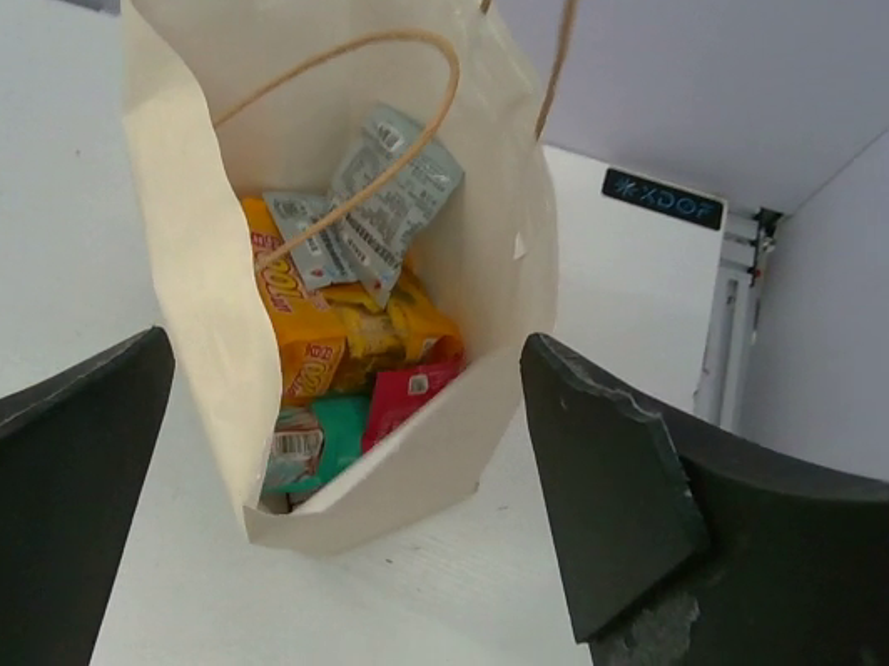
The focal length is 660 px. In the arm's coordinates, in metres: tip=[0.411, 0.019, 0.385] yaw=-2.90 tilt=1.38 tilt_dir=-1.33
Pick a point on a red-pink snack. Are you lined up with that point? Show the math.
Red-pink snack: at (403, 391)
Going straight down, the gripper lands at: (360, 530)
Gap right in the image ≈ 0.027 m
Gap up in the image ≈ 0.078 m
Image right, in the arm's axes = (cos(yaw), sin(yaw)) = (cos(-2.90), sin(-2.90)) = (-0.971, -0.239)
Image up, in the arm's axes = (-sin(yaw), cos(yaw)) = (0.239, -0.971)
Move = gap right × image right + gap up × image up = 0.027 × (-0.971, -0.239) + 0.078 × (0.239, -0.971) = (-0.008, -0.082) m
New position = tip + move = (0.411, 0.019) + (-0.008, -0.082) = (0.403, -0.063) m
Length of the move = √((-0.008)² + (-0.082)²) = 0.082 m
Lined up (within 0.02 m)? 0.082 ≥ 0.02, so no
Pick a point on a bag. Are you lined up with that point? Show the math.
Bag: at (218, 22)
Going straight down, the gripper lands at: (360, 530)
Gap right in the image ≈ -0.071 m
Gap up in the image ≈ 0.209 m
Image right, in the arm's axes = (cos(yaw), sin(yaw)) = (cos(-2.90), sin(-2.90)) = (-0.971, -0.239)
Image up, in the arm's axes = (-sin(yaw), cos(yaw)) = (0.239, -0.971)
Move = gap right × image right + gap up × image up = -0.071 × (-0.971, -0.239) + 0.209 × (0.239, -0.971) = (0.119, -0.186) m
New position = tip + move = (0.411, 0.019) + (0.119, -0.186) = (0.530, -0.167) m
Length of the move = √(0.119² + (-0.186)²) = 0.221 m
Lined up (within 0.02 m)? 0.221 ≥ 0.02, so no
